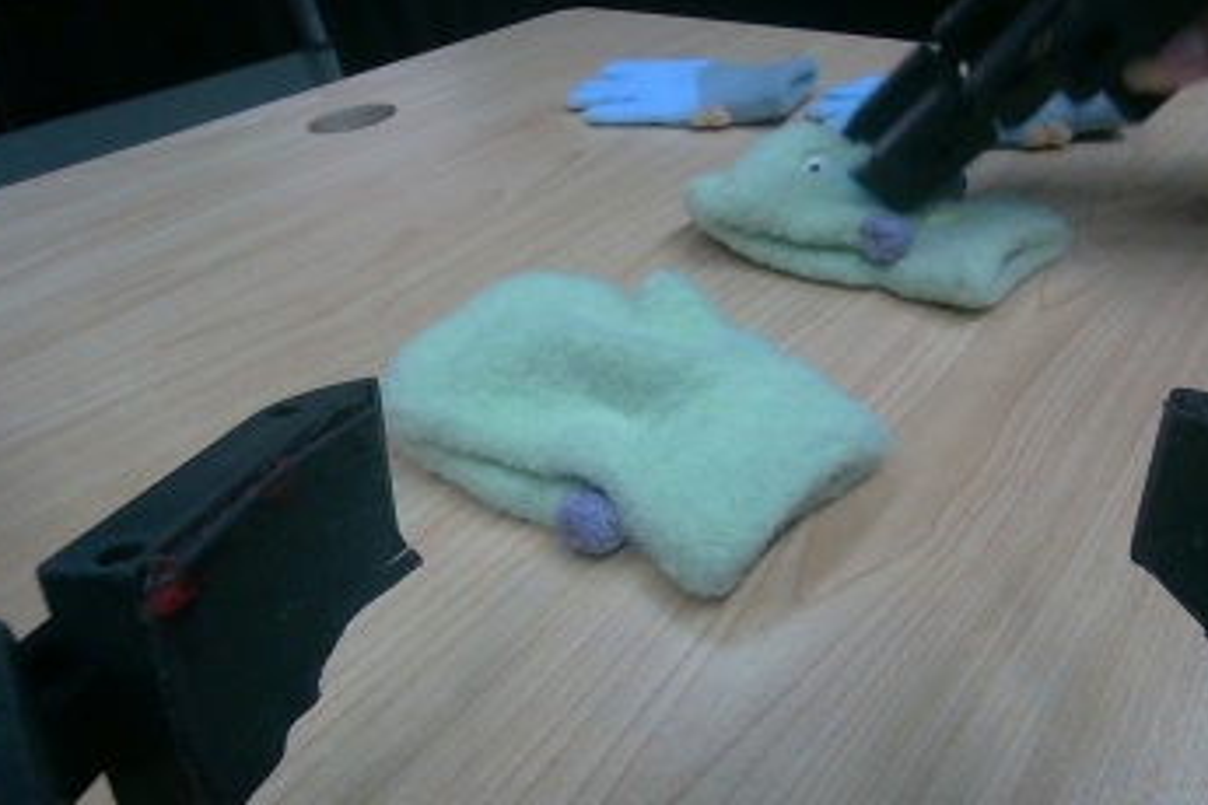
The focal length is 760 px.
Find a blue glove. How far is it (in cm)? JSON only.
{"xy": [646, 92], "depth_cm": 39.3}
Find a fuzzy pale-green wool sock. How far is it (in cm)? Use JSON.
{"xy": [607, 411], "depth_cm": 18.0}
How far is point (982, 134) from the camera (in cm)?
22.1
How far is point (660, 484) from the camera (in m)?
0.159
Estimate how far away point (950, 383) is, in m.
0.202
